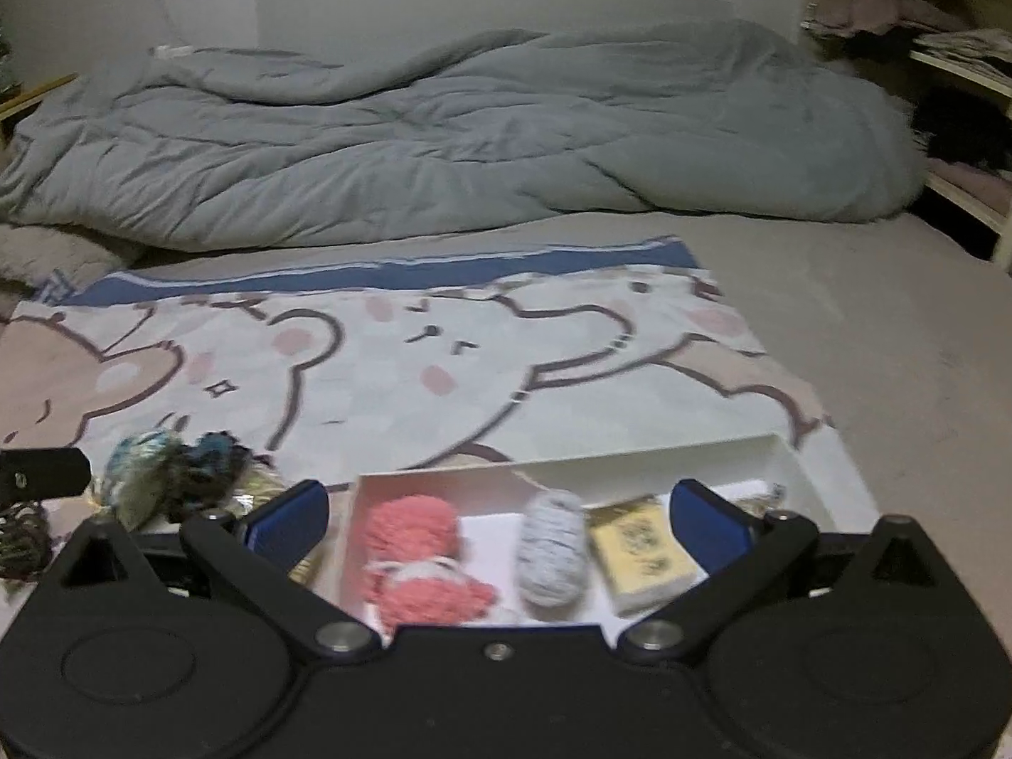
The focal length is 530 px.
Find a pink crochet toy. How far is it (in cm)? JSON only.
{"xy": [414, 547], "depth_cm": 30.9}
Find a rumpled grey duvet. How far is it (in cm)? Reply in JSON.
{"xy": [420, 142], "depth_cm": 78.8}
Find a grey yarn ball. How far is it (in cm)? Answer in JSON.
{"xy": [552, 547], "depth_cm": 30.5}
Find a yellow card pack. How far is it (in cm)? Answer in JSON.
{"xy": [641, 554], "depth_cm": 31.2}
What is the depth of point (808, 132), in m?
0.840
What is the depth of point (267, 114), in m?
0.840
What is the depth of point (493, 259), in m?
0.689
